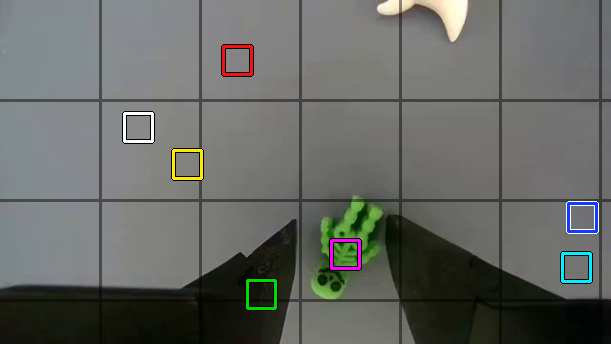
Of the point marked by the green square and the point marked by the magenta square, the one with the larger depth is the point marked by the magenta square.
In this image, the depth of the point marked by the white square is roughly 0.118 meters.
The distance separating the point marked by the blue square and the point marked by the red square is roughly 0.129 meters.
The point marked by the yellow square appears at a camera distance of 0.117 meters.
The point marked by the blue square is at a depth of 0.101 meters.
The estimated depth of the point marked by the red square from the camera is 0.111 meters.
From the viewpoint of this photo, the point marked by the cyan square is 0.102 meters away.
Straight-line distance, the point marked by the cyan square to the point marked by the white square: 0.164 meters.
